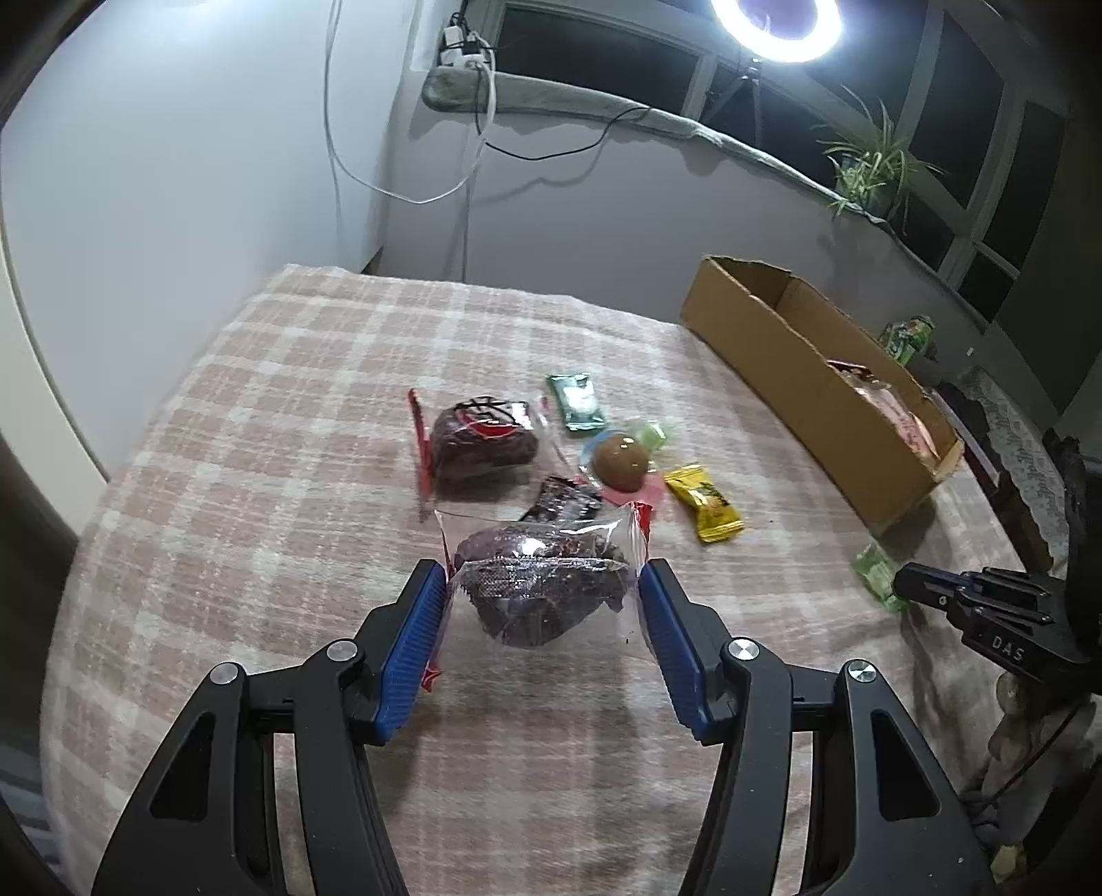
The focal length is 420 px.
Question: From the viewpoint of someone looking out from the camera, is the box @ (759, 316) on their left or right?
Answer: right

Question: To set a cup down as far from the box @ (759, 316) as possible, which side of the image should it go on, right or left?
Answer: left

